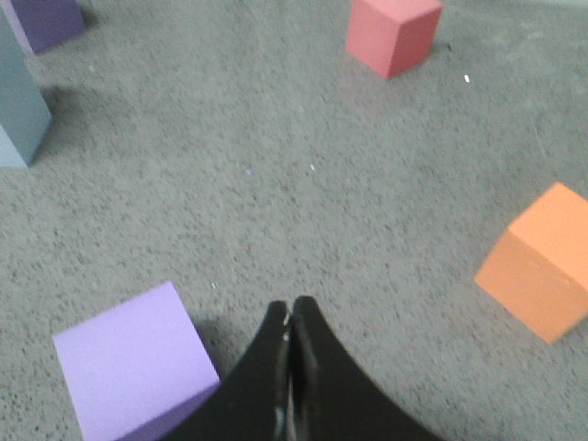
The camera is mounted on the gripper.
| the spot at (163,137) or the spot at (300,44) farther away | the spot at (300,44) |
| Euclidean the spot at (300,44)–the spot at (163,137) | 191 millimetres |
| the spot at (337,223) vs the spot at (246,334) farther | the spot at (337,223) |
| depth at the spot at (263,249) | 326 millimetres |
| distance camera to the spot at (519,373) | 280 millimetres |
